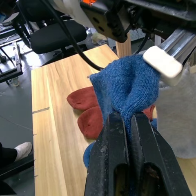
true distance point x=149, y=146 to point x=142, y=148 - 0.3 cm
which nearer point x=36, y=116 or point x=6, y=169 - Point x=36, y=116
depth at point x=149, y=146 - 6.3 cm
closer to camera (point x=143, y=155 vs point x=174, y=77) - Point x=143, y=155
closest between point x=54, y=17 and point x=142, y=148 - Point x=142, y=148
